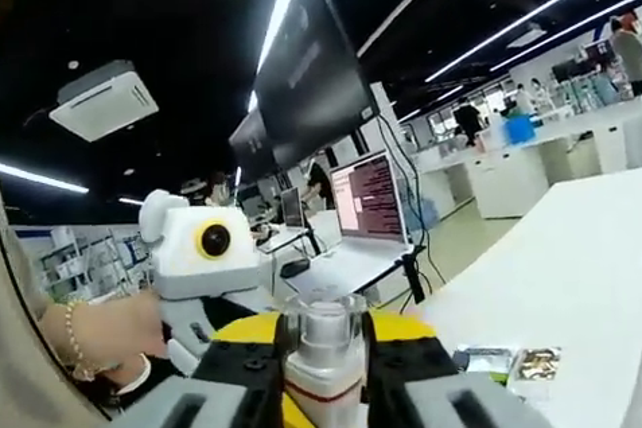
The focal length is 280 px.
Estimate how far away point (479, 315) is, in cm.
45.0
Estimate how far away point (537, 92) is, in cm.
393.5
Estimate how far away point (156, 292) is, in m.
0.165
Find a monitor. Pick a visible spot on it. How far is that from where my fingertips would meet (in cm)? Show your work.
Where the fingertips would meet: pixel (349, 303), depth ≈ 12.8 cm
Monitor: pixel (369, 207), depth ≈ 73.9 cm
Ahead = object depth - fingertip depth = 73.9 - 12.8 = 61.1 cm
Right of the fingertips ≈ 10.3 cm
Down from the fingertips ≈ -0.2 cm
Straight-line distance = √(ahead² + right² + down²) = √(61.1² + 10.3² + (-0.2)²) = 62.0 cm
